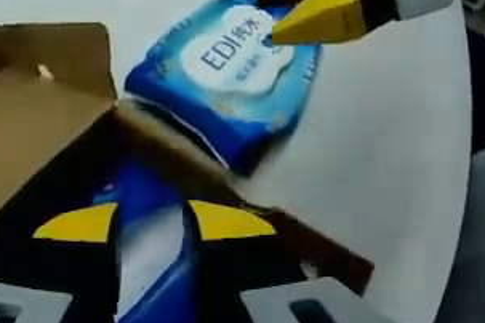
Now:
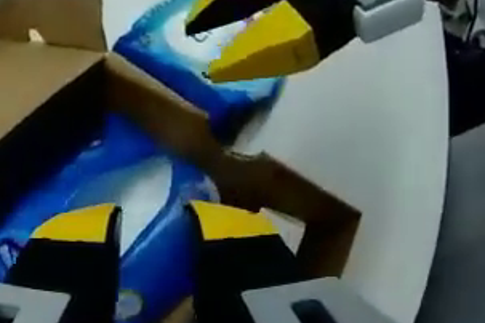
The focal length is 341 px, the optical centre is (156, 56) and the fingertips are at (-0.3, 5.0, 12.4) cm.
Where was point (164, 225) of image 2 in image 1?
[174, 278]
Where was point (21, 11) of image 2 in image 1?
[29, 47]
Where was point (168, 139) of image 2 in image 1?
[180, 188]
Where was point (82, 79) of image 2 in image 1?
[92, 130]
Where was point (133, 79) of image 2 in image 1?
[143, 127]
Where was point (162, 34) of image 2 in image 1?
[179, 61]
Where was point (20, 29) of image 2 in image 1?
[29, 62]
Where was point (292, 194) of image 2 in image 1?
[306, 245]
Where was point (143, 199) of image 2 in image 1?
[155, 252]
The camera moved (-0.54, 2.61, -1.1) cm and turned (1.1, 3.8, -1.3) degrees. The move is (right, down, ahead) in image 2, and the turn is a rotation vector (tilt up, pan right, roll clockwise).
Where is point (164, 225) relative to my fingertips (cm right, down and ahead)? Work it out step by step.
Same point in image 1: (174, 278)
Lens distortion: too large to triangulate
Depth ≈ 13.8 cm
Right of the camera ≈ 0.3 cm
Down from the camera ≈ 7.5 cm
Offset = (right, down, depth) − fingertips = (0.3, 7.5, 13.8) − (-0.3, 5.0, 12.4) = (0.6, 2.5, 1.4) cm
Is that point where the fingertips would close? no
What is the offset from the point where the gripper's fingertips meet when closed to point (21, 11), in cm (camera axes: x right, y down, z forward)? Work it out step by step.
Same point in image 1: (29, 47)
Lens distortion: small
With the camera's turn undone = (29, 47) rotated by (-1.1, -3.8, 1.3) degrees = (3, 50)
Shift in y = 50 − 11 = 39 px
Pixels from centre = 50 − 56 = -6 px
Depth = (focal length × move down − pixels from centre × move ahead) ÷ shift = (341 × 2.61 − (-6) × (-1.1)) ÷ 39 = (890.01 − 6.6) ÷ 39 = 883.41 ÷ 39 = 22.7 cm
Right of the camera ≈ -9.6 cm
Down from the camera ≈ -3.2 cm
Offset = (right, down, depth) − fingertips = (-9.6, -3.2, 22.7) − (-0.3, 5.0, 12.4) = (-9.3, -8.2, 10.3) cm
Is that point where the fingertips would close? no
